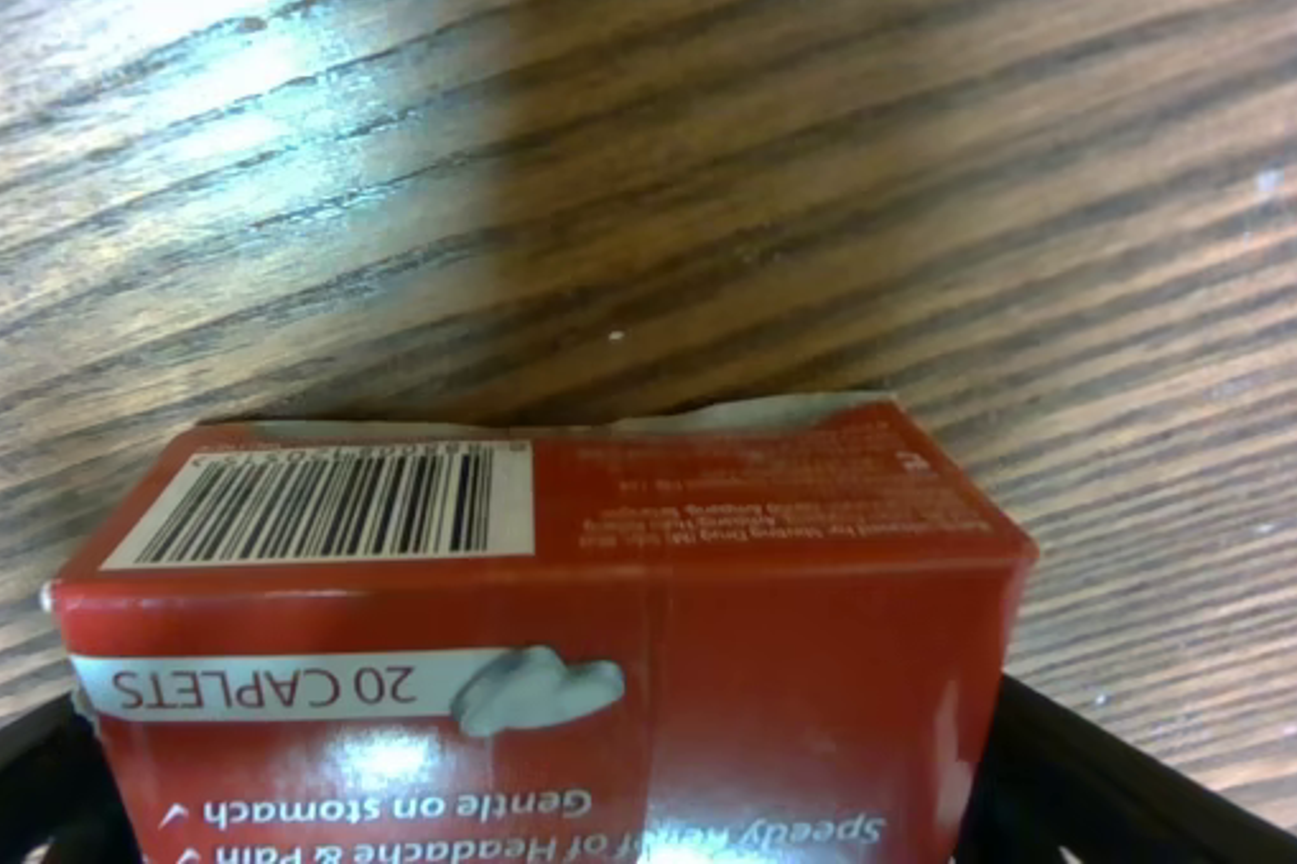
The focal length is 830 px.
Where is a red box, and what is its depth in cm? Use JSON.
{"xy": [620, 643], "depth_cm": 5.9}
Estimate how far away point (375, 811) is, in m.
0.07
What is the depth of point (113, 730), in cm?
6.1
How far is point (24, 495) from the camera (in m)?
0.09
